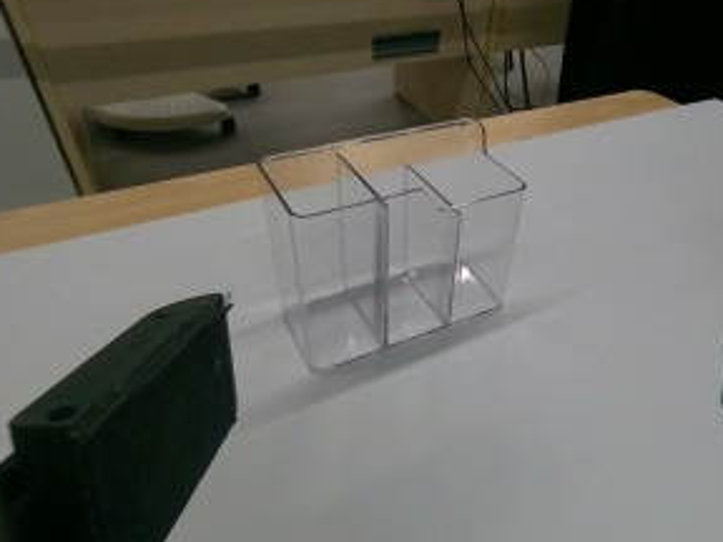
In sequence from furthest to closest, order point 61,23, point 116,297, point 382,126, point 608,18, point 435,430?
point 382,126, point 608,18, point 61,23, point 116,297, point 435,430

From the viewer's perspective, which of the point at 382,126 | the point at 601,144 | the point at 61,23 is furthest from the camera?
the point at 382,126

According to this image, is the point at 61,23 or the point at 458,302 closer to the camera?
the point at 458,302

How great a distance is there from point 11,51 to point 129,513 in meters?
1.380

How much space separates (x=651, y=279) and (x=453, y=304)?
5.90 inches

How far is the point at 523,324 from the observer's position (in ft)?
1.051

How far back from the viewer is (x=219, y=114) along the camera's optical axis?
1.840m

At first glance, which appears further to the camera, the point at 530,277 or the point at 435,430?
the point at 530,277

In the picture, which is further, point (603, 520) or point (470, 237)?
point (470, 237)

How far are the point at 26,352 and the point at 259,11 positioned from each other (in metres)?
1.234

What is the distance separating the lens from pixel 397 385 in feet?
0.944

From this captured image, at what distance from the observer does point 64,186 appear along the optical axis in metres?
1.374

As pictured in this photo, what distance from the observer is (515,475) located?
24.3 cm

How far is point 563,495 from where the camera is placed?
0.766ft

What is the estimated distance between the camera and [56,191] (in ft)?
4.504

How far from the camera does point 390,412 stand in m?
0.274

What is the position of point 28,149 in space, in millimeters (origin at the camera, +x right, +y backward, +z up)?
(-726, -1291, 268)

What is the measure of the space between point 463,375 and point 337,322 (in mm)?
75

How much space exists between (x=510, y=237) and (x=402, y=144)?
0.079 m

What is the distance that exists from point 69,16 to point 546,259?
122.7 cm

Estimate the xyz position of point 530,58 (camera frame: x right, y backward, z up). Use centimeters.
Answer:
(59.4, -186.3, 74.2)

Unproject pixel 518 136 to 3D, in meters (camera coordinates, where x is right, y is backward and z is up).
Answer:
(0.169, -0.574, 0.144)

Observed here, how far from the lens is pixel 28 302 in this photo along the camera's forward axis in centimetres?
35.1
